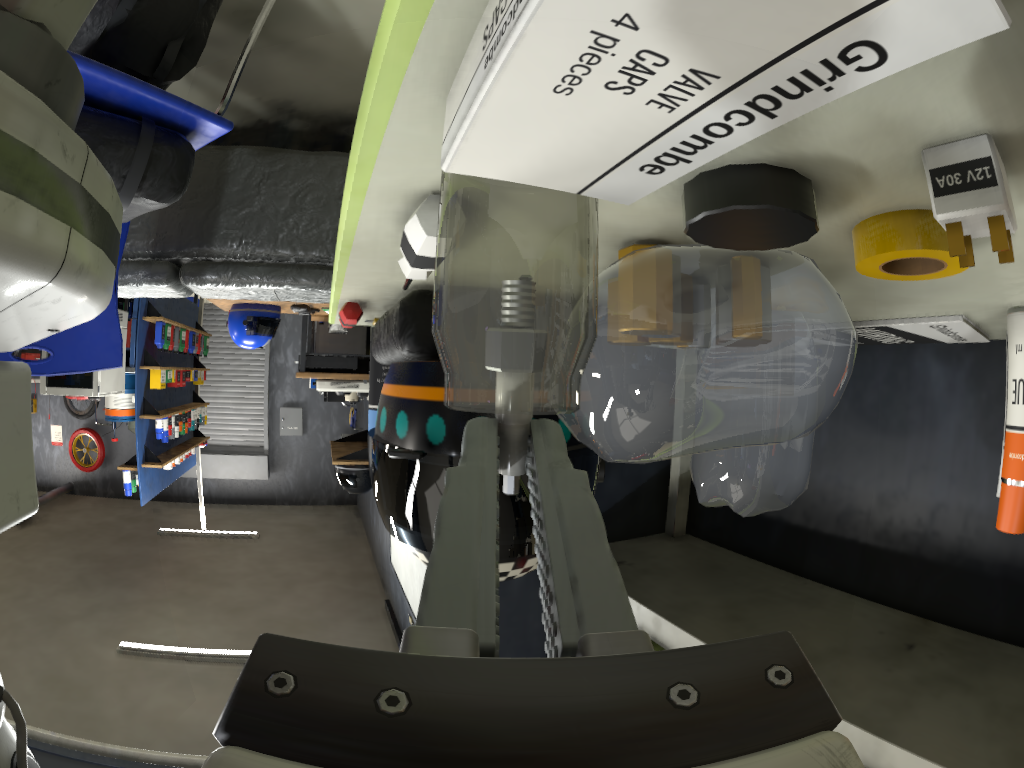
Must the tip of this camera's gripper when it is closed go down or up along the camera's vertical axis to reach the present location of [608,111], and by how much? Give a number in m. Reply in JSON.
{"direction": "up", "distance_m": 0.076}

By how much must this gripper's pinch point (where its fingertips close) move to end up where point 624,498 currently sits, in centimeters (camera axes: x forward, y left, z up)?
(83.1, -25.0, -23.5)

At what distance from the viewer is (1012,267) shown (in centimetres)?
16.1

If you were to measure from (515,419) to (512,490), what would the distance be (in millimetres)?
26

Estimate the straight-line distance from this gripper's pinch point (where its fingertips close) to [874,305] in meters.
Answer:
0.39

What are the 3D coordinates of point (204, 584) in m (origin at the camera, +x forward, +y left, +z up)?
(3.044, 2.549, -1.662)

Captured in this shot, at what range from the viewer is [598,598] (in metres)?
0.08

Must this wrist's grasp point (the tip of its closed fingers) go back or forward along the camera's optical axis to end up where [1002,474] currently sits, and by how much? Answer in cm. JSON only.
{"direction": "forward", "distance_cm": 7.9}

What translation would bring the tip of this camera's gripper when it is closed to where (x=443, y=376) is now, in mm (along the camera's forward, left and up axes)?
(220, 57, 26)

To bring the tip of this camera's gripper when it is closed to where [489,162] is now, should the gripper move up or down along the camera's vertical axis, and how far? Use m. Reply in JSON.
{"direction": "up", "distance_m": 0.077}

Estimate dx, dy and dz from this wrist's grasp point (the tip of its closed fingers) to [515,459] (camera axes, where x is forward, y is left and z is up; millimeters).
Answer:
(-9, -1, -6)

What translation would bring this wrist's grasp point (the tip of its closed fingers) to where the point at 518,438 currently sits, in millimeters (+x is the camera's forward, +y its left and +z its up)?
(-10, -2, 2)

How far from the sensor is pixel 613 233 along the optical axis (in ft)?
0.78

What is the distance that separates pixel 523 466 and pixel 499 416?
0.02 meters

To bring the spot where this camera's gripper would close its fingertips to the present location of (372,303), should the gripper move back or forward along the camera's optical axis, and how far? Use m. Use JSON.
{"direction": "forward", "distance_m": 0.340}

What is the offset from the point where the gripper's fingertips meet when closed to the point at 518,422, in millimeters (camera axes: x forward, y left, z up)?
(-11, -2, 7)

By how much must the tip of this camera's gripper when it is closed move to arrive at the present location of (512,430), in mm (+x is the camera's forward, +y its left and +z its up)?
(-11, 0, 4)

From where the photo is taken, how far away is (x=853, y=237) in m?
0.18

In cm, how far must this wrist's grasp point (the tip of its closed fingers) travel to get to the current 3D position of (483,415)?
22.0
